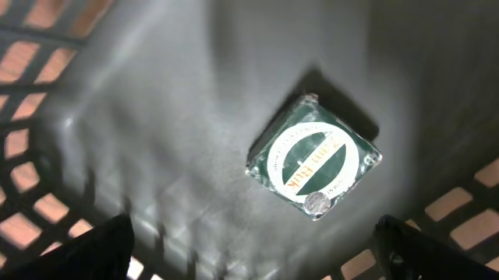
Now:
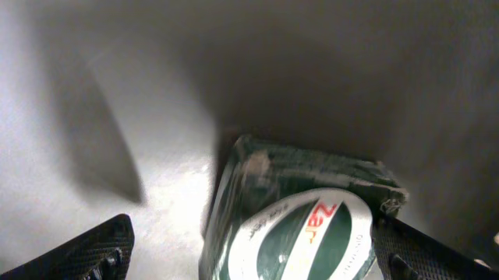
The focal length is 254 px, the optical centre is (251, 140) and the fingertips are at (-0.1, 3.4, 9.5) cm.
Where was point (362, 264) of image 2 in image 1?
[341, 193]
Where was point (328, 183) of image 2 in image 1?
[342, 126]
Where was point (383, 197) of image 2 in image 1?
[368, 151]
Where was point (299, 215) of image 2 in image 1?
[319, 137]
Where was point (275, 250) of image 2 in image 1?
[299, 153]
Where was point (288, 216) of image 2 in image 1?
[314, 134]
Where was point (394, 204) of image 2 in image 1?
[373, 160]
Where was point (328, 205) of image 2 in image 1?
[337, 141]
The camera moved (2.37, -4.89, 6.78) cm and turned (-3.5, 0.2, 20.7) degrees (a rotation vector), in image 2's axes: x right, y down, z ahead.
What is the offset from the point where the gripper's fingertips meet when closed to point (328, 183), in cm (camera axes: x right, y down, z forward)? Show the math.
Same point in image 1: (342, 126)
Lens distortion: small
With the camera's turn undone = (342, 126) rotated by (3.5, -0.2, -20.7) degrees = (328, 79)
Disparity in y = 79 - 183 = -104 px
Pixels from centre = 79 - 140 = -61 px
Depth = (focal length * move down - pixels from centre * move ahead) / disparity = (254 * (-4.89) - (-61) * 6.78) / (-104) = (-1242.06 - (-413.58)) / (-104) = -828.48 / (-104) = 8.0 cm
Right of the camera = (x - centre x) * depth / focal length = (328 - 251) * 8.0 / 254 = 2.4 cm
Down from the camera = (y - centre y) * depth / focal length = (183 - 140) * 8.0 / 254 = 1.4 cm
Offset = (right, down, depth) - fingertips = (2.4, 1.4, 8.0) - (-0.1, 3.4, 9.5) = (2.5, -2.0, -1.5) cm
Between the fingers? no
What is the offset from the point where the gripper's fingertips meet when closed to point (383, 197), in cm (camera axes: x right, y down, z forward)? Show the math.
Same point in image 1: (368, 151)
Lens distortion: small
With the camera's turn undone = (368, 151) rotated by (3.5, -0.2, -20.7) degrees = (361, 94)
Disparity in y = 94 - 197 = -103 px
Pixels from centre = 94 - 140 = -46 px
Depth = (focal length * move down - pixels from centre * move ahead) / disparity = (254 * (-4.89) - (-46) * 6.78) / (-103) = (-1242.06 - (-311.88)) / (-103) = -930.18 / (-103) = 9.0 cm
Right of the camera = (x - centre x) * depth / focal length = (383 - 251) * 9.0 / 254 = 4.7 cm
Down from the camera = (y - centre y) * depth / focal length = (197 - 140) * 9.0 / 254 = 2.0 cm
Offset = (right, down, depth) - fingertips = (4.7, 2.0, 9.0) - (-0.1, 3.4, 9.5) = (4.8, -1.4, -0.5) cm
Between the fingers? maybe
